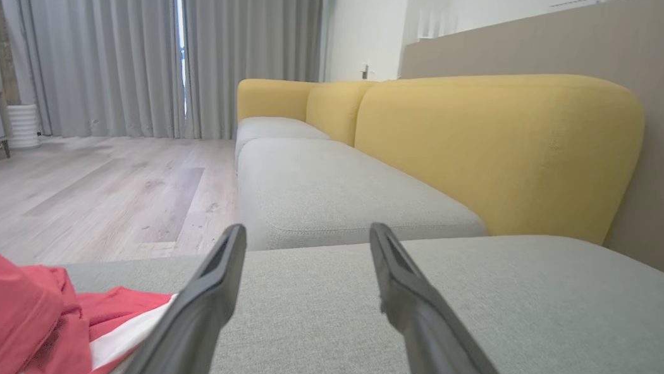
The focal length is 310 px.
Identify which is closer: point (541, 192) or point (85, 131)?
point (541, 192)

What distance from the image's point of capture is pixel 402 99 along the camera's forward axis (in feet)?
4.156

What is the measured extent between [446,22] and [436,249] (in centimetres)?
179.1

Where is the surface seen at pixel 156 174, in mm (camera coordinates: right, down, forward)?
(-1165, -87, 1970)

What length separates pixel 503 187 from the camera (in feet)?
2.555

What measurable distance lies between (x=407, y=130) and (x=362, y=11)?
1.650m

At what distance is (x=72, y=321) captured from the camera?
213mm

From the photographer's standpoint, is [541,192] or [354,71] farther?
[354,71]

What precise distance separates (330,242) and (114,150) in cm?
268.7

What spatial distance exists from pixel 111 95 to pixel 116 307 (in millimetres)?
3613

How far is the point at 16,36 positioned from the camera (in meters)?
2.555

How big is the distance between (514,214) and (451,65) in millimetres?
957

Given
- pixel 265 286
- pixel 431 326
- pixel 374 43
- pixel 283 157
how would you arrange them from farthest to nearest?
pixel 374 43
pixel 283 157
pixel 265 286
pixel 431 326

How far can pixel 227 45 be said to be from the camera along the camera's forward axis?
3.242 metres

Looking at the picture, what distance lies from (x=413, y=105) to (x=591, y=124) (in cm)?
58.2

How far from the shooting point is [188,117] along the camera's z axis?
3.315m

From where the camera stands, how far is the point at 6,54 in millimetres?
2166

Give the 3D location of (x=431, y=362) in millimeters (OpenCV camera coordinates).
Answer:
(20, 35, 61)

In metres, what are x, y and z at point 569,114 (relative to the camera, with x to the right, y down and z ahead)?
(0.498, -0.151, 0.686)

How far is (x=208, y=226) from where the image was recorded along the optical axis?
1301mm

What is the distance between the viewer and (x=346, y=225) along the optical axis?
63.9cm

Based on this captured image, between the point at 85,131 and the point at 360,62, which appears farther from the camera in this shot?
the point at 85,131

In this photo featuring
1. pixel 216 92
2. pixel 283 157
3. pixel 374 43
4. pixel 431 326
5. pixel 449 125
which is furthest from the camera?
pixel 216 92
